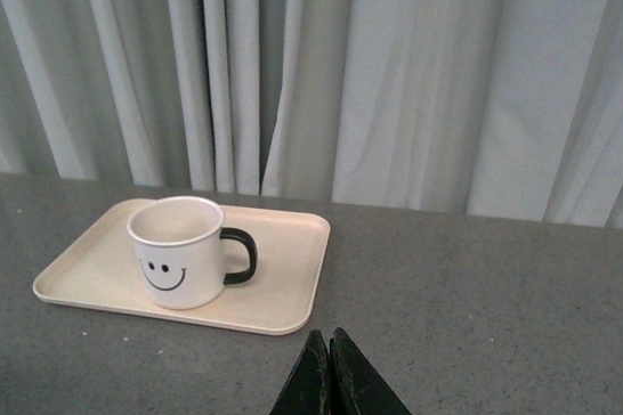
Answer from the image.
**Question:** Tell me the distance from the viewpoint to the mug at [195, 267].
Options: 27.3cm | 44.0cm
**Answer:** 44.0cm

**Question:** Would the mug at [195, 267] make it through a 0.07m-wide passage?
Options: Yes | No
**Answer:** No

